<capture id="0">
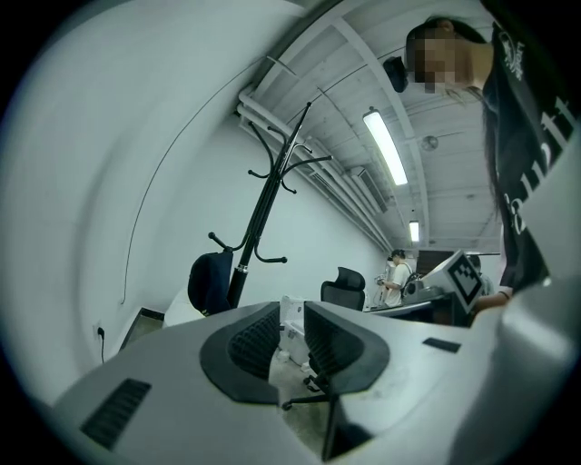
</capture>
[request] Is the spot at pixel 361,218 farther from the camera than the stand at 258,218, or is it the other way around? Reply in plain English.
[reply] Measured from the camera, the farther of the spot at pixel 361,218 and the stand at 258,218 is the spot at pixel 361,218.
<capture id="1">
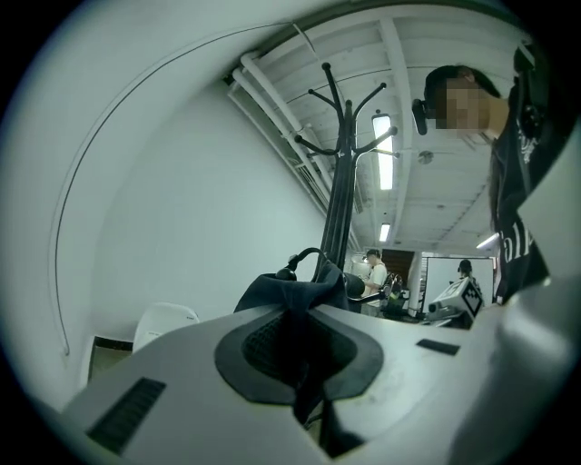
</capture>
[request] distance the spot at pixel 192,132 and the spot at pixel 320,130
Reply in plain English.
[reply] The distance from the spot at pixel 192,132 to the spot at pixel 320,130 is 1.53 m.
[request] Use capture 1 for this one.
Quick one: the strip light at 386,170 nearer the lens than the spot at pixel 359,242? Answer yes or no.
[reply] yes
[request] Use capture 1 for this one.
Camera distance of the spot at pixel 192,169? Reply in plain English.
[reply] The camera sees the spot at pixel 192,169 at a depth of 0.92 m.
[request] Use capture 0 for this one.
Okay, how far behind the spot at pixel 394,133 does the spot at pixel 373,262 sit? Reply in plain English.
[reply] The depth gap between the spot at pixel 394,133 and the farther spot at pixel 373,262 is 2.70 m.
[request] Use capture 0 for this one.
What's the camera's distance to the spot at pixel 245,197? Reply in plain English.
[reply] The range from the camera to the spot at pixel 245,197 is 1.59 m.
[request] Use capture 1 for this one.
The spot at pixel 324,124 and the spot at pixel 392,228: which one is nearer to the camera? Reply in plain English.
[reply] Comparing how far the spot at pixel 324,124 and the spot at pixel 392,228 are from the camera, the nearer is the spot at pixel 324,124.
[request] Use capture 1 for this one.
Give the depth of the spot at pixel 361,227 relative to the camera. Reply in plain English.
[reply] The camera is separated from the spot at pixel 361,227 by 4.01 m.
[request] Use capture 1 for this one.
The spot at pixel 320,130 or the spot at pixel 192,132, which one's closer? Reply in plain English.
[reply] The nearer to the camera, of the spot at pixel 192,132 and the spot at pixel 320,130, is the spot at pixel 192,132.
